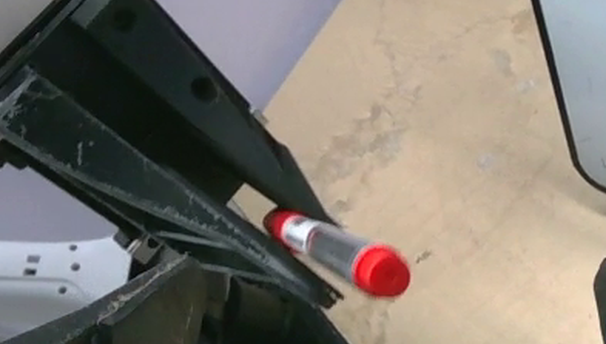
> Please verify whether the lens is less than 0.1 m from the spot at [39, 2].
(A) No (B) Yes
A
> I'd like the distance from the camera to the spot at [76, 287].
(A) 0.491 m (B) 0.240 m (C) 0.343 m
A
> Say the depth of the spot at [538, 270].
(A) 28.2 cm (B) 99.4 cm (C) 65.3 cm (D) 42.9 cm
D
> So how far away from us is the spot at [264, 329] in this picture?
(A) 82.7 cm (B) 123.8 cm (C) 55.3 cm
C
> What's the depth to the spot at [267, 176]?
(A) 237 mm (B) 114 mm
A
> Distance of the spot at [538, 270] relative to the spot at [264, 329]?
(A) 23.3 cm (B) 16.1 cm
A
